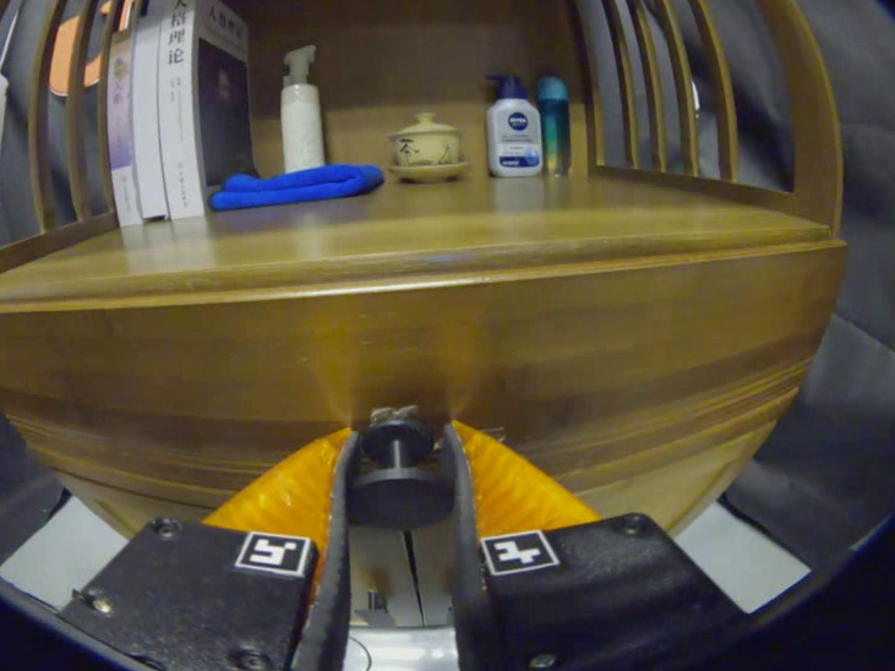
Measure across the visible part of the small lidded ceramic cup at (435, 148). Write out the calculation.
Actual span ~ 7.1 cm
Endpoints: (392, 148), (462, 148)
Span in pixels = 462 - 392 = 70 px
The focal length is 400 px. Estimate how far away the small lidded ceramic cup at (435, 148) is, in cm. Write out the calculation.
Depth = focal length * actual span / span in pixels = 400 * 7.1 / 70 = 40.6 cm
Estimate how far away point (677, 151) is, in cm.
28.5
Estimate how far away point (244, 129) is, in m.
0.402
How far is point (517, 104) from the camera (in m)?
0.391
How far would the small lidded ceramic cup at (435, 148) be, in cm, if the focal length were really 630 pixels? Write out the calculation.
Depth = focal length * actual span / span in pixels = 630 * 7.1 / 70 = 63.9 cm
